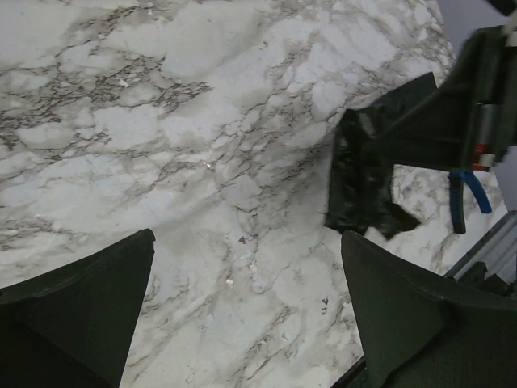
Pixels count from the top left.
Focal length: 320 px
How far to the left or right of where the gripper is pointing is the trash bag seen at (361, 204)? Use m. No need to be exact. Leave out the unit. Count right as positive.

0.10

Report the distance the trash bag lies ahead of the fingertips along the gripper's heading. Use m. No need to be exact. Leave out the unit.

0.10

